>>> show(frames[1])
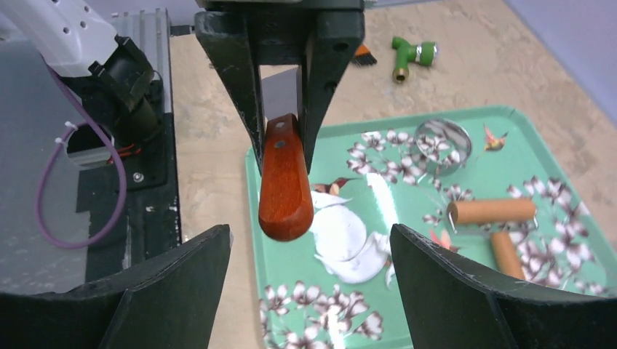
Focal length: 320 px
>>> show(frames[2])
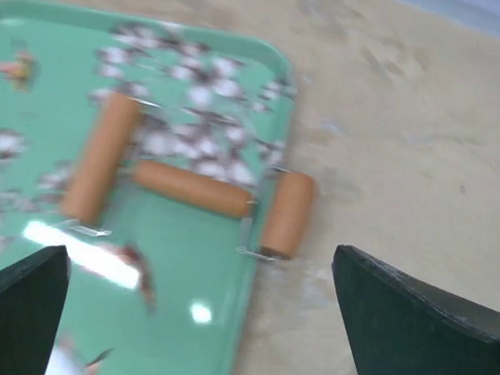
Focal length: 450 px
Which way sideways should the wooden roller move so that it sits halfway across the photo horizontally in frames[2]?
Right.

